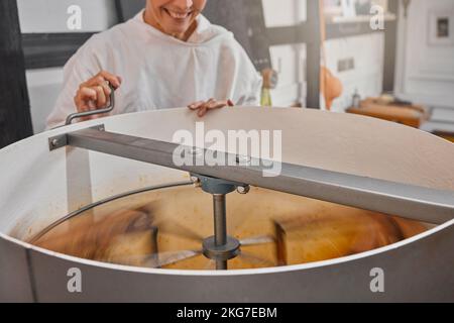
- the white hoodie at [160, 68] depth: 2.16 metres
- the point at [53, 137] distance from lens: 1.28 metres
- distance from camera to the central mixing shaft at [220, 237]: 1.32 metres
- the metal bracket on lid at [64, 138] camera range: 1.30 metres
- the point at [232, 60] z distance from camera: 2.31 metres
